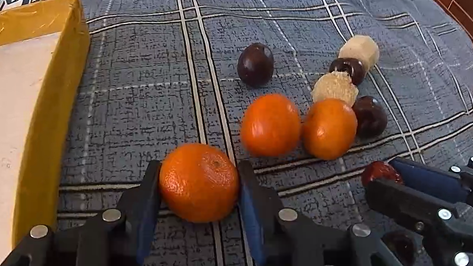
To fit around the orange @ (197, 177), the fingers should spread 3.5 centimetres.
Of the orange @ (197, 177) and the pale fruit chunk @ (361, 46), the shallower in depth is the orange.
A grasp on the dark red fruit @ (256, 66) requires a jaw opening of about 2.4 centimetres.
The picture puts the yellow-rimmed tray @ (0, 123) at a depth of 14.1 centimetres.
